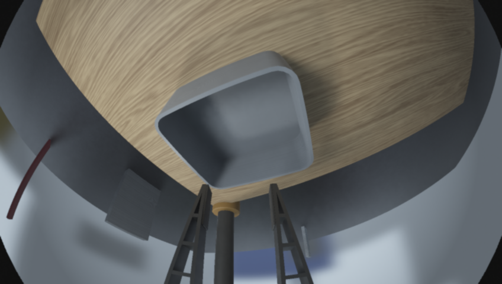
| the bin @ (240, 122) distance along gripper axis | 0.152 m |
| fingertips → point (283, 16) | 0.207 m |
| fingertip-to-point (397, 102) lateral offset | 0.319 m to the right |
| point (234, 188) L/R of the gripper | Left |
